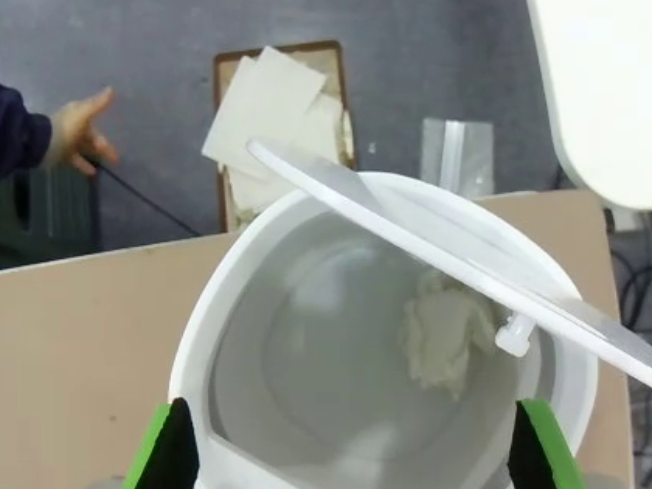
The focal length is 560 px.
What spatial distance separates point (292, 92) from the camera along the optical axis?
40.58 inches

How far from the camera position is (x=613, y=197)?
317mm

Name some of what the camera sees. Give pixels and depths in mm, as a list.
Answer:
- white bin (233, 337): 203 mm

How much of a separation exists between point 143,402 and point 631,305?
1.111 metres

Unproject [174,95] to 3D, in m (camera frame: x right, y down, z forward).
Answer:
(-0.347, -0.338, 1.230)

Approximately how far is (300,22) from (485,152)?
0.518 metres

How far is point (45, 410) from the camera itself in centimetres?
31.1

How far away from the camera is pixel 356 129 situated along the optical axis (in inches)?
47.33

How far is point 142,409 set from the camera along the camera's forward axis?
30.8 centimetres

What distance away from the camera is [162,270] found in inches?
12.39

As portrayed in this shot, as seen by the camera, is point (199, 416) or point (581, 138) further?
point (581, 138)

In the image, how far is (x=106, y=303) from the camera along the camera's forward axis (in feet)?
1.033

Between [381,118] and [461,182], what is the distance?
0.235m

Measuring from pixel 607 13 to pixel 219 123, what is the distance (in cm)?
82.3

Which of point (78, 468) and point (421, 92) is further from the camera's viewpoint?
point (421, 92)

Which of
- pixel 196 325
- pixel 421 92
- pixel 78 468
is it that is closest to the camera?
pixel 196 325

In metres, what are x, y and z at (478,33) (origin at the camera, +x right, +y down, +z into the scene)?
(0.348, -0.492, 1.216)

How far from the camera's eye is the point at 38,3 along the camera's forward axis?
4.184 feet
